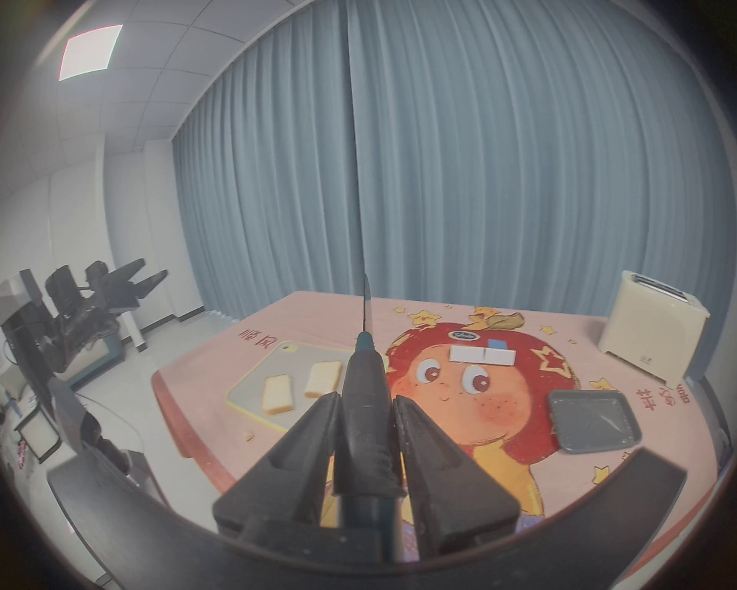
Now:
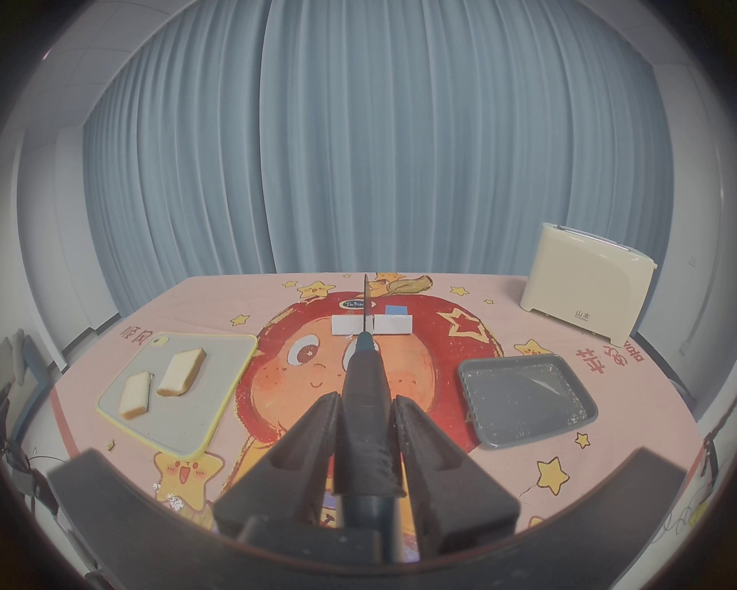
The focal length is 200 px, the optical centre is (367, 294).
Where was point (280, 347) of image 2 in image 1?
[408, 366]
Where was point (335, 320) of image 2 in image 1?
[451, 349]
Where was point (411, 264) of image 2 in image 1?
[494, 292]
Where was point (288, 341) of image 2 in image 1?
[414, 362]
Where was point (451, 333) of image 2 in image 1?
[542, 368]
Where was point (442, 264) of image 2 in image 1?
[524, 295]
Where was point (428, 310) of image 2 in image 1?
[523, 346]
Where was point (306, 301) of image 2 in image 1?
[419, 328]
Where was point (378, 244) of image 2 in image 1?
[465, 272]
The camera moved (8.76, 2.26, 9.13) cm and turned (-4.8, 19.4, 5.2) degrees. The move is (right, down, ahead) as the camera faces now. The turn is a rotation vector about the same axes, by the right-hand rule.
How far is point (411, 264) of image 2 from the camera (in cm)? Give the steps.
Match in image 1: (494, 292)
Lens distortion: too large to triangulate
Estimated depth ≈ 98.8 cm
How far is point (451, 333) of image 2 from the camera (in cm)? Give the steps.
Match in image 1: (542, 368)
Lens distortion: too large to triangulate
Estimated depth ≈ 28.1 cm
